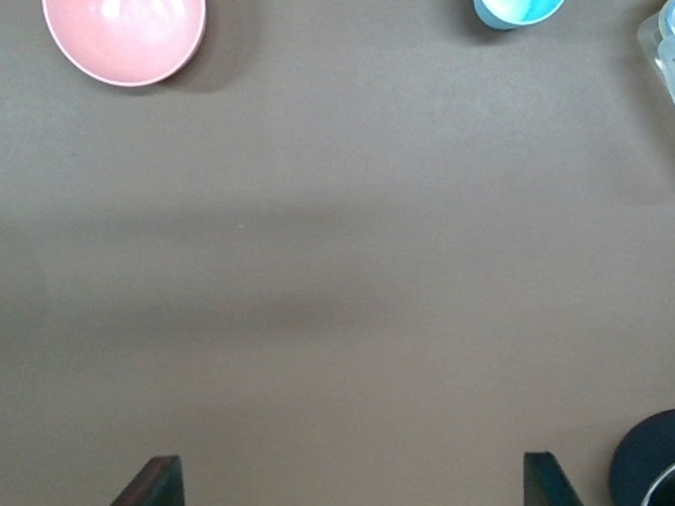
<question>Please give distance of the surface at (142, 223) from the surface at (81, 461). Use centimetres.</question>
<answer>27.1 centimetres</answer>
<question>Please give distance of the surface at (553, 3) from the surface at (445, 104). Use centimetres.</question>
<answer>12.8 centimetres</answer>
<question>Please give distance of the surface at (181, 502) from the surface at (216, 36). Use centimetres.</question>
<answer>48.5 centimetres</answer>
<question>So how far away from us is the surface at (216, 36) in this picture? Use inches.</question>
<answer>21.8 inches</answer>
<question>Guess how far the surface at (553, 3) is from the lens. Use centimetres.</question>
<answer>48.1 centimetres</answer>
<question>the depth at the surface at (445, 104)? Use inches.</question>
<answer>21.5 inches</answer>
